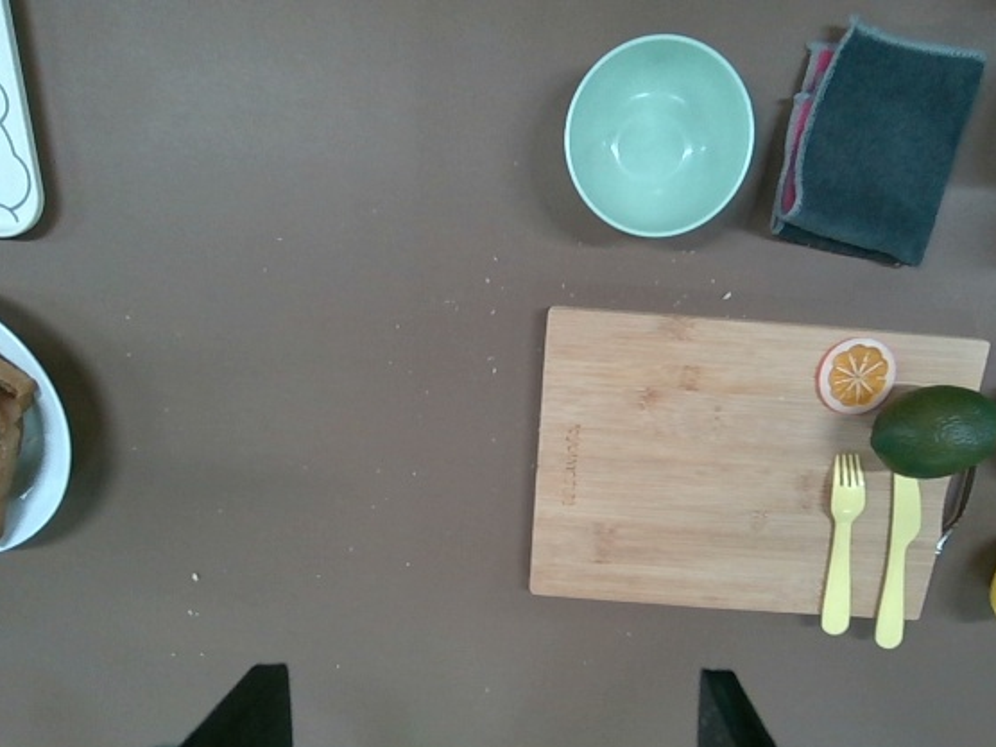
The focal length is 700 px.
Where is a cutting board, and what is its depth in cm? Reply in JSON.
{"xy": [692, 439], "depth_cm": 53.4}
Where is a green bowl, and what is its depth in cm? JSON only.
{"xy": [660, 117], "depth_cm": 46.8}
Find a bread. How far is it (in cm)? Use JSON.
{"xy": [2, 393], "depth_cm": 50.7}
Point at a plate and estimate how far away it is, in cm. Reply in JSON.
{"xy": [47, 448], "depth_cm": 54.0}
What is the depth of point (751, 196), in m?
0.495
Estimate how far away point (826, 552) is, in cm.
55.8
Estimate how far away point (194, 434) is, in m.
0.561
